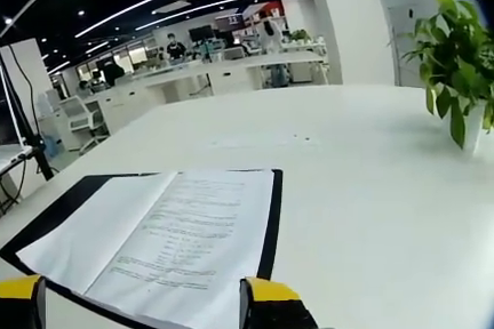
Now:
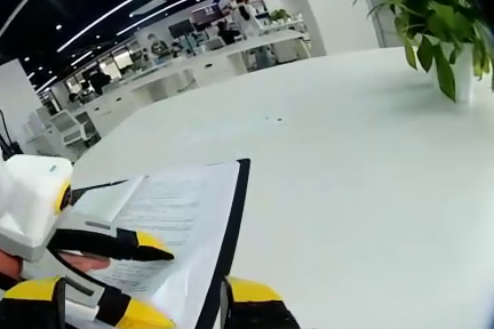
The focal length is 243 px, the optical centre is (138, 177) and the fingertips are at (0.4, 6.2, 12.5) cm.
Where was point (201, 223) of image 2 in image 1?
[242, 221]
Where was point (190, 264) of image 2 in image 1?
[236, 257]
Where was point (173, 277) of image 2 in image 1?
[220, 267]
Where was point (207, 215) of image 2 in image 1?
[248, 215]
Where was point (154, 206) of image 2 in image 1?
[194, 201]
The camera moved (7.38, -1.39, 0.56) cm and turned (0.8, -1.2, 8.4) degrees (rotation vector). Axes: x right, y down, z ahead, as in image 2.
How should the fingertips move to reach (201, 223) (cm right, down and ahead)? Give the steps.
In image 1: (242, 221)
Lens distortion: too large to triangulate
Estimated depth ≈ 28.5 cm
Right of the camera ≈ 7.7 cm
Down from the camera ≈ 5.6 cm
From the fingertips = (right, down, depth) - fingertips = (7.7, 5.6, 28.5) - (0.4, 6.2, 12.5) = (7.3, -0.6, 16.0) cm
Would the fingertips close on that exact spot? no
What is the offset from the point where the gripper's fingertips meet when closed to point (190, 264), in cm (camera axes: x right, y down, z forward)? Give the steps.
In image 1: (236, 257)
Lens distortion: too large to triangulate
Estimated depth ≈ 23.4 cm
Right of the camera ≈ 5.3 cm
Down from the camera ≈ 8.9 cm
From the fingertips = (right, down, depth) - fingertips = (5.3, 8.9, 23.4) - (0.4, 6.2, 12.5) = (4.9, 2.7, 10.9) cm
Would the fingertips close on that exact spot? no
